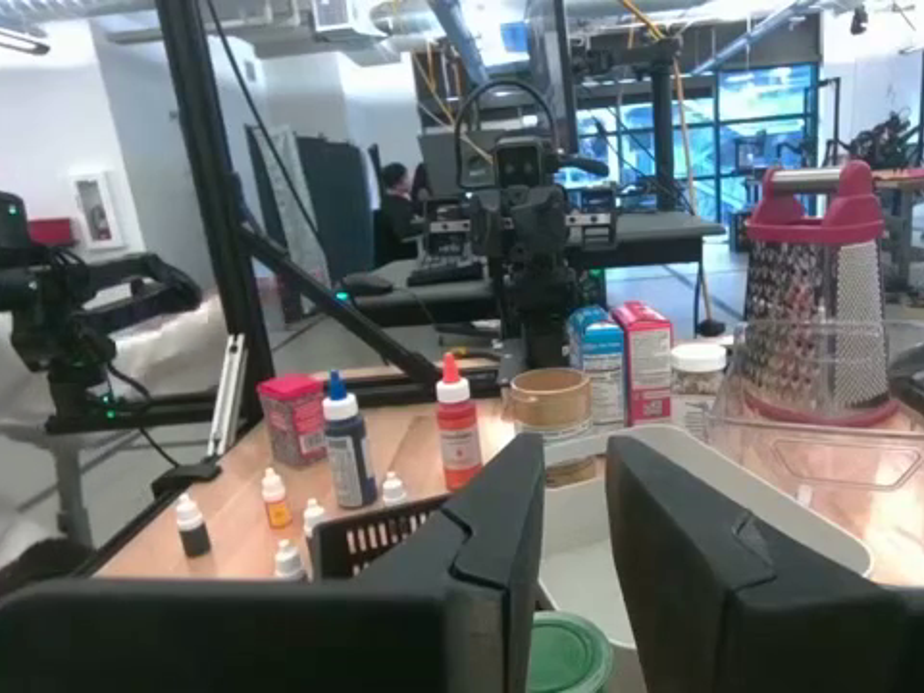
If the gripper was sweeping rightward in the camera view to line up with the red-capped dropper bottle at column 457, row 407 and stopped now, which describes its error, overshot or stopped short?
overshot
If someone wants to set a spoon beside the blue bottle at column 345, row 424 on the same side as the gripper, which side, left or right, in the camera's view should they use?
right
